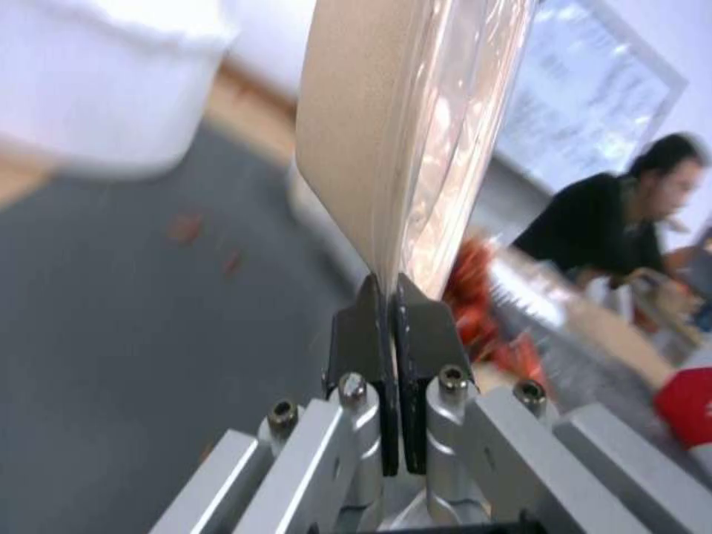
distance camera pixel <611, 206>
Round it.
About 158 centimeters

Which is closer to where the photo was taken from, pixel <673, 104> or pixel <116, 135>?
Pixel <116, 135>

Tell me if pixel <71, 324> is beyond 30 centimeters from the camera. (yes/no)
No

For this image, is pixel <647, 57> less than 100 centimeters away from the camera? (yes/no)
No

